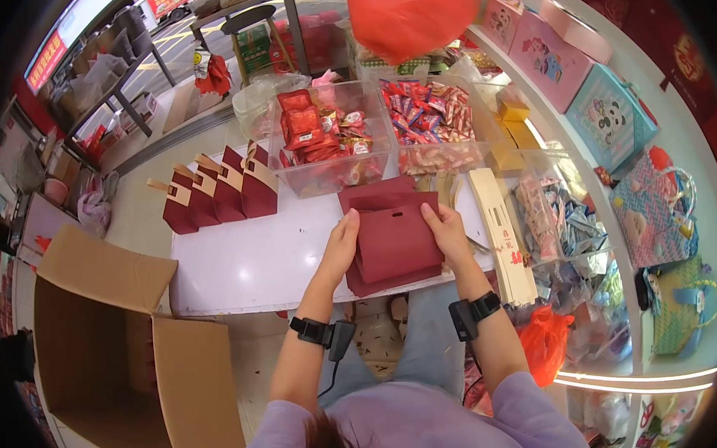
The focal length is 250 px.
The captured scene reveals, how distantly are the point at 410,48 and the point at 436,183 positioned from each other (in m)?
0.515

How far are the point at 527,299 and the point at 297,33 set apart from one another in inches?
62.43

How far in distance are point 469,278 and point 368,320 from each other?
0.638 metres

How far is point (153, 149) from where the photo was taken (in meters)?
1.438

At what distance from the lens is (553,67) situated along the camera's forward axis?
0.497m

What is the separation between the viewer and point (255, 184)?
1.767ft

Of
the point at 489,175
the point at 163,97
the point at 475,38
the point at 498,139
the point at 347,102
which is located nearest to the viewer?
the point at 498,139

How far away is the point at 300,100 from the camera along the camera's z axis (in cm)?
55.3

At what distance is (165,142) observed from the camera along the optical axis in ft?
4.835

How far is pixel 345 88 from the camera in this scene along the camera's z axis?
1.075 metres

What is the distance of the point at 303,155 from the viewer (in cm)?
53.4

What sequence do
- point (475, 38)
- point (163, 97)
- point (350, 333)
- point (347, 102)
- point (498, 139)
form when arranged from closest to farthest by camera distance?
point (350, 333) → point (498, 139) → point (475, 38) → point (347, 102) → point (163, 97)

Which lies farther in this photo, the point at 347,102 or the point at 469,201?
the point at 347,102

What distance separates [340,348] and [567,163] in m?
0.854

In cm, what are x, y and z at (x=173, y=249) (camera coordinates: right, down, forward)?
(-52.0, 6.9, 55.9)

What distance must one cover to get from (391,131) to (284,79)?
2.218 feet

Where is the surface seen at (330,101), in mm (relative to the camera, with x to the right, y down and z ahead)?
(-133, -569, 1056)

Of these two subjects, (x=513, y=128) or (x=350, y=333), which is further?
(x=513, y=128)

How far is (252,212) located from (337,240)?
278 millimetres

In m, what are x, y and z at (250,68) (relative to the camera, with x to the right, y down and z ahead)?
(-0.915, -1.319, 1.667)

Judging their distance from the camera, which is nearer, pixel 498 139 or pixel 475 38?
pixel 498 139

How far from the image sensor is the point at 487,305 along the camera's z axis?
13.88 inches

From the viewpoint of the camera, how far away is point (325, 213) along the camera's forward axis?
578mm
